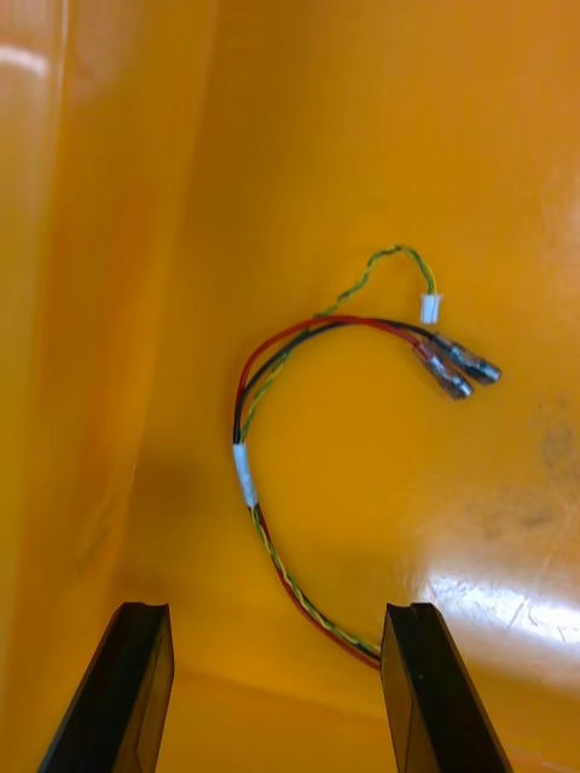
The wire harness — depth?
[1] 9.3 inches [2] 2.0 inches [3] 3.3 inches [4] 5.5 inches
[4]
